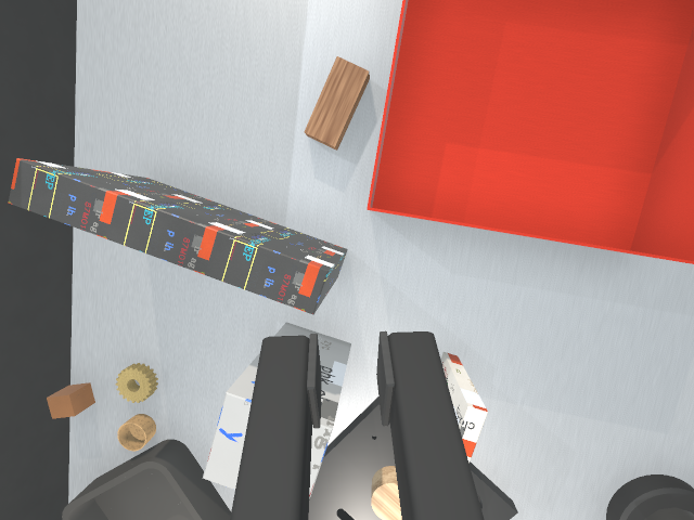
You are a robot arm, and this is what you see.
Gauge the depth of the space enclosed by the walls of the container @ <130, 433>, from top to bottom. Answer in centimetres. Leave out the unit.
1.5
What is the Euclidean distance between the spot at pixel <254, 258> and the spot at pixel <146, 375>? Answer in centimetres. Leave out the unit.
24.2
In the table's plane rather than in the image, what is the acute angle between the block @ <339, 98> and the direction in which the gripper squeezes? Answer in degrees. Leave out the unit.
63
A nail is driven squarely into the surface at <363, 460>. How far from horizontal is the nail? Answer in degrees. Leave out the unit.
90
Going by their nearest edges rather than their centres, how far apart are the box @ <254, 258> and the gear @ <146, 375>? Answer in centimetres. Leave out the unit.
15.7
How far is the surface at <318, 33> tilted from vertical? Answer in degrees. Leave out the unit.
90
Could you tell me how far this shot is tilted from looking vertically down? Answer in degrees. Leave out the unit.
9
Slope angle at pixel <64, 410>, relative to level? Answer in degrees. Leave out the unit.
0
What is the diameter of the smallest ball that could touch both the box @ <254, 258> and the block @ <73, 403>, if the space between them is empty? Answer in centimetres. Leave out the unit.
20.1
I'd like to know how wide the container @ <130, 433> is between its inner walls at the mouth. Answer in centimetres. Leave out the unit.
2.9
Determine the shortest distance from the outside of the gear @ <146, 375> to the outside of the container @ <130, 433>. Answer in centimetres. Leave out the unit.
1.8
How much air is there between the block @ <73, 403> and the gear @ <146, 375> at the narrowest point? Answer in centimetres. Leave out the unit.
3.9
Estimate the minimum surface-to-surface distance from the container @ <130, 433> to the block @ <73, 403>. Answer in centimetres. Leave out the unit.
4.3
